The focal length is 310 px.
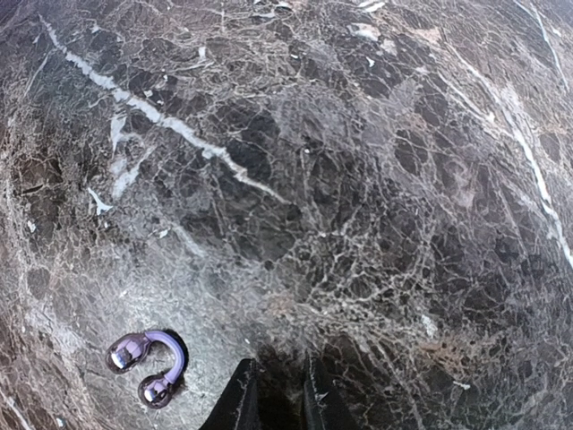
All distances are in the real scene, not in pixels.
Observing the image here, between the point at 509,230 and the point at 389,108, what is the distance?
0.238 ft

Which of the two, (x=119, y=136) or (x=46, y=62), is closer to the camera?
(x=119, y=136)

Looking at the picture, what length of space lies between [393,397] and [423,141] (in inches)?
3.90

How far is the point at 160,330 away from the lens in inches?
4.07

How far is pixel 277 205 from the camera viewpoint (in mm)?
112

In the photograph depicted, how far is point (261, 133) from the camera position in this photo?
0.120 m

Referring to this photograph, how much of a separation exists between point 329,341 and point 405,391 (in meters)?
0.035

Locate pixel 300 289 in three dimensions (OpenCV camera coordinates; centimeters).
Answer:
(0.8, 2.5, 10.3)

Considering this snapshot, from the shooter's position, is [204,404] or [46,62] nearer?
[204,404]

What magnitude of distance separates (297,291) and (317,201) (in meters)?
0.033

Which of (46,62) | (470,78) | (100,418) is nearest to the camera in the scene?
(100,418)

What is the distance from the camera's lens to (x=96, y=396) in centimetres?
9.7

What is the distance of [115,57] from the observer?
0.141m

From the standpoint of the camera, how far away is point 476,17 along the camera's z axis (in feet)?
0.432

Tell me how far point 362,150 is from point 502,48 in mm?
119

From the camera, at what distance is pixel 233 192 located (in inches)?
4.50

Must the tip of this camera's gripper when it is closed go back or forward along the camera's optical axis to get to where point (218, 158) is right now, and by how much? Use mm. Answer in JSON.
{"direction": "forward", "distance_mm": 25}

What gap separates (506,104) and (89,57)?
0.757 feet

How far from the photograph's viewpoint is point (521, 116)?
114mm

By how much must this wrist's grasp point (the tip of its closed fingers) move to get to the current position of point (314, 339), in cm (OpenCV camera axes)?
(1.2, -0.9, 0.5)

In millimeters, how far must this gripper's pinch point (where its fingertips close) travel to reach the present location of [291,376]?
6

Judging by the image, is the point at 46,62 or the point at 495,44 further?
the point at 46,62

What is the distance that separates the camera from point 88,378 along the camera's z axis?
0.100 m

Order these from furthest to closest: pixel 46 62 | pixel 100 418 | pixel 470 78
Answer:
pixel 46 62
pixel 470 78
pixel 100 418

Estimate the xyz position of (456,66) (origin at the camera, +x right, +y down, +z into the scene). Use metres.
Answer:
(0.089, -0.074, 0.122)

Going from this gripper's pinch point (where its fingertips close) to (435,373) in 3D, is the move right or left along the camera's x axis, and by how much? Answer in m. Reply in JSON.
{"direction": "right", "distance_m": 0.057}

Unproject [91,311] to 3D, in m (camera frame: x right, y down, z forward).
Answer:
(-0.077, 0.039, 0.107)
